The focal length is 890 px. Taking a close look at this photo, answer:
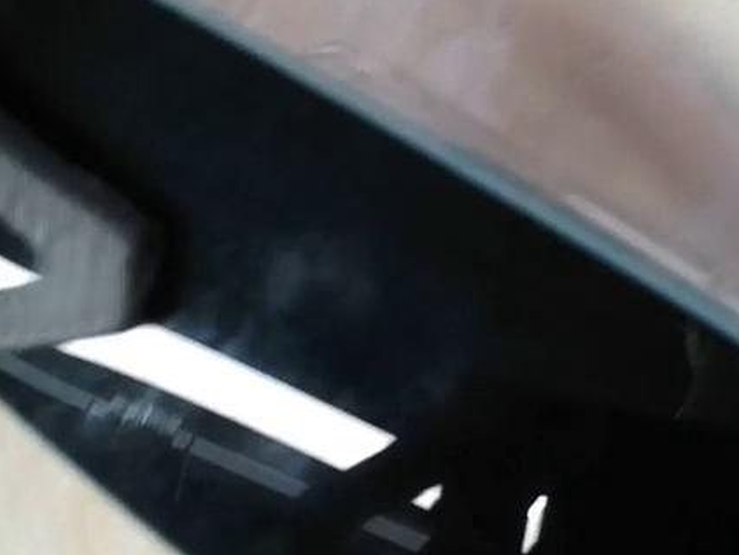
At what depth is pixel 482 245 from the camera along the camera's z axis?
3.94 inches

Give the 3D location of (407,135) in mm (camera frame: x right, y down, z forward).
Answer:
(4, -17, 104)

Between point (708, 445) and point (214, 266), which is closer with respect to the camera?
point (708, 445)

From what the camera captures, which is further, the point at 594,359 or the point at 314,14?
the point at 314,14

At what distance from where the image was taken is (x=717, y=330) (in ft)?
0.296

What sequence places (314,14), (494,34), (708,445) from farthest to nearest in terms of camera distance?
(314,14) → (494,34) → (708,445)

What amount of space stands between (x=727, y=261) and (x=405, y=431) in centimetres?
5.2

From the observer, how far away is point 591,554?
0.097 meters

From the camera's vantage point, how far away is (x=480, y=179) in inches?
3.95

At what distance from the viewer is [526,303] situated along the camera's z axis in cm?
9.8

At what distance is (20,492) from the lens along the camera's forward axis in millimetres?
280

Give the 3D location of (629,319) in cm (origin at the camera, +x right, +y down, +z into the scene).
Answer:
(2.8, 0.4, 9.4)

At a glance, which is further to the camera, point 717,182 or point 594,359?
point 717,182

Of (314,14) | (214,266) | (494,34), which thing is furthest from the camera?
(314,14)

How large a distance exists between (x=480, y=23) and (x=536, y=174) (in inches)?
1.42

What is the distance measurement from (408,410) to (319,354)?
14 mm

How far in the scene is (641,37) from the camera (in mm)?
138

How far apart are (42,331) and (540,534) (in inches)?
2.82

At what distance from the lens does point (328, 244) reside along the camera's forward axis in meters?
0.109

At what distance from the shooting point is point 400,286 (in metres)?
0.105

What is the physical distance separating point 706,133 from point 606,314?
0.154 feet

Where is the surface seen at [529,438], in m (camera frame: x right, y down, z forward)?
(0.018, 0.018, 0.099)
